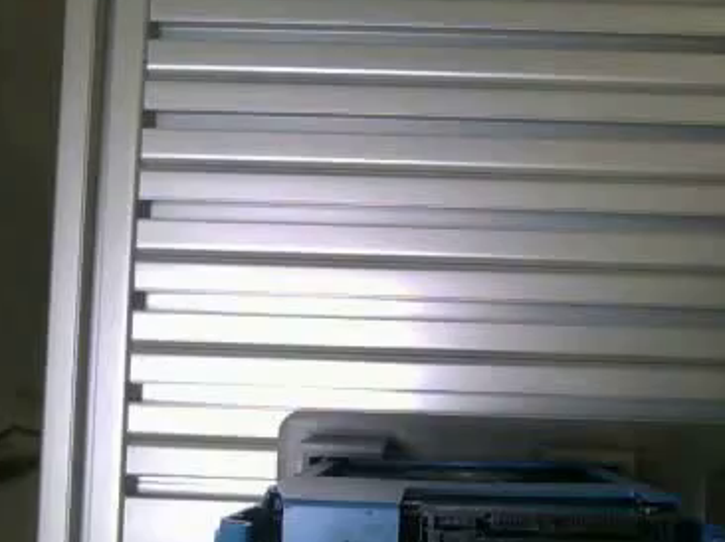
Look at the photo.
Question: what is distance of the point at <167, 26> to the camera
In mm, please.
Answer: 366

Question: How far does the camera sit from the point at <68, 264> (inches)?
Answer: 14

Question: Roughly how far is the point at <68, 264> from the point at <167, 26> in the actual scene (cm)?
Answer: 11

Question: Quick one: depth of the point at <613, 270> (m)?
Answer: 0.32

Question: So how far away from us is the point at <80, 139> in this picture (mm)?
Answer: 358

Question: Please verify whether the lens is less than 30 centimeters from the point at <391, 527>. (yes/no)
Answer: yes

